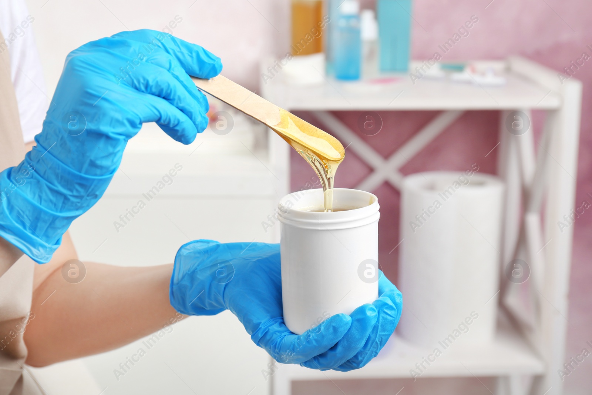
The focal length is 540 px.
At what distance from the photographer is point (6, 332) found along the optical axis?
70 cm

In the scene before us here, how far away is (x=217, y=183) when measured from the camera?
3.72 feet

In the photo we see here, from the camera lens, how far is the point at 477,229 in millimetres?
1265

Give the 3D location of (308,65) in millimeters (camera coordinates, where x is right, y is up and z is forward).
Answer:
(29, 308, 1267)

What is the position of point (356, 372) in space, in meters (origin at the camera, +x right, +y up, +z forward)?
(0.14, -0.42, 1.30)

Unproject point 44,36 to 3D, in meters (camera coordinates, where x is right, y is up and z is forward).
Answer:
(-0.64, 0.41, 1.39)

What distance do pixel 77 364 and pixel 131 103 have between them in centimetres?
53

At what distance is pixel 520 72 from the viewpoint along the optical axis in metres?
1.38

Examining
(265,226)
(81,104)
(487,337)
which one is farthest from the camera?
(487,337)

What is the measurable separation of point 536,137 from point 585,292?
493mm

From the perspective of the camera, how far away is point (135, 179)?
3.70 ft

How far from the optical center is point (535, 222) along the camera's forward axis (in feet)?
4.54

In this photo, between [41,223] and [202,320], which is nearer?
[41,223]

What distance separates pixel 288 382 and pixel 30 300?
0.72 meters

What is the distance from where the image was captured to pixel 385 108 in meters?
1.13

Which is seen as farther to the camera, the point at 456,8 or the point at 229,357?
the point at 456,8

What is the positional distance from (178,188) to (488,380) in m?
1.16

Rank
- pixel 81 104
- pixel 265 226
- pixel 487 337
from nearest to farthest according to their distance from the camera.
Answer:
pixel 81 104 < pixel 265 226 < pixel 487 337

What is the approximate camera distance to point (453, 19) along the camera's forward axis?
146cm

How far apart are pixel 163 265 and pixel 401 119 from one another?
3.02 feet

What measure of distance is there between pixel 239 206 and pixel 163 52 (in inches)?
22.1

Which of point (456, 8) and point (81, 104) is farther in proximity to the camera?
point (456, 8)

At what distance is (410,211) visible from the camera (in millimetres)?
1292
